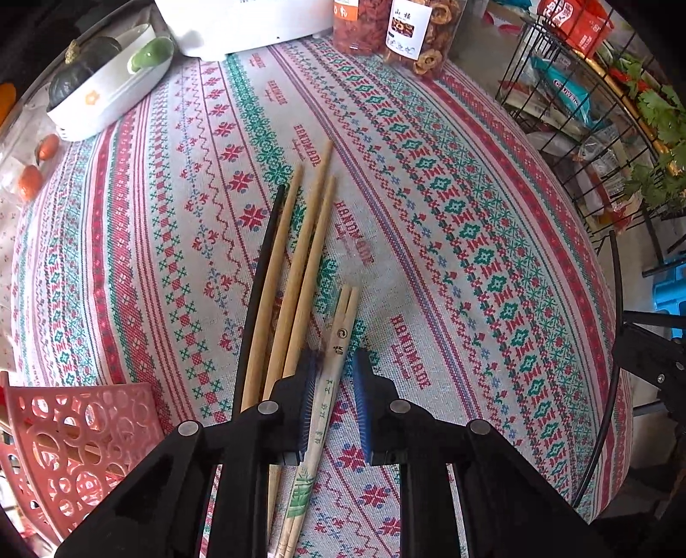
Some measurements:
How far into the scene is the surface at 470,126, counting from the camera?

Approx. 6.5 inches

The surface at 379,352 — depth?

Approx. 5.1 inches

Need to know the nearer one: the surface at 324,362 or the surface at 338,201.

The surface at 324,362

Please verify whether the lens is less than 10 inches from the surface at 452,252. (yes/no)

Yes

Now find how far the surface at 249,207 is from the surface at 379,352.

Approx. 4.4 inches

